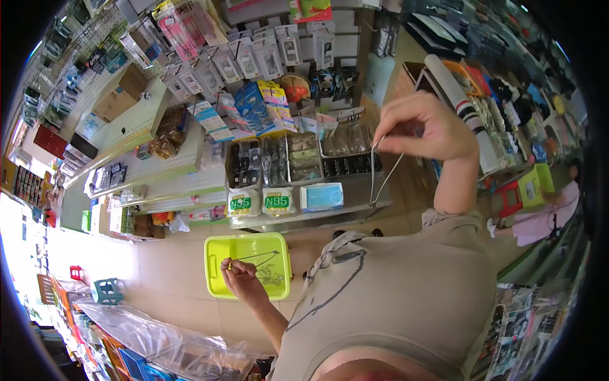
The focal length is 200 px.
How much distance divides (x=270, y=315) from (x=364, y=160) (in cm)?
75.8

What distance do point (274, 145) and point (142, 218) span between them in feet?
5.23

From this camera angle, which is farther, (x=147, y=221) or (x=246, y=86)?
(x=147, y=221)

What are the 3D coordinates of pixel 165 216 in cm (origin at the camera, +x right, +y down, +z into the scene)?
(-134.1, 25.9, 159.9)

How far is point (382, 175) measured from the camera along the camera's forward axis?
90.2 centimetres

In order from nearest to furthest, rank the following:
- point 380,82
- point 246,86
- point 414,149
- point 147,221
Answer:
point 414,149 < point 246,86 < point 380,82 < point 147,221

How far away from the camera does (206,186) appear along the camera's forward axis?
3.362ft

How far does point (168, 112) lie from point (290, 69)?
0.70 metres

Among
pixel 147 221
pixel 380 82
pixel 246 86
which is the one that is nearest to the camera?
pixel 246 86

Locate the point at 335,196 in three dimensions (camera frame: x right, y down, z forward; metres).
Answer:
(0.153, 0.024, 0.847)

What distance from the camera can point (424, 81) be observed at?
123.1 centimetres

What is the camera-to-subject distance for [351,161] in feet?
2.94

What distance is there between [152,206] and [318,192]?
5.026 ft

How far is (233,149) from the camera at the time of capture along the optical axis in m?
0.99

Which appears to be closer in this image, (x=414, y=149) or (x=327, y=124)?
(x=414, y=149)

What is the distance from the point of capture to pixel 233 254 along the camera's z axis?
1318 mm

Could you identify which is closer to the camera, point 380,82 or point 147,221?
point 380,82

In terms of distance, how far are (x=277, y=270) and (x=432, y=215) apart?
1.14m

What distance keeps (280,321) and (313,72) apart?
2.485ft

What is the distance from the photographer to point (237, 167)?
3.251ft

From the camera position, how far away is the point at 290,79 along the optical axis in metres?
0.59

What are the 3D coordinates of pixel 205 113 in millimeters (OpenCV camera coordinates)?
(-383, -315, 683)

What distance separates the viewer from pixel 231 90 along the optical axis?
66.2 centimetres
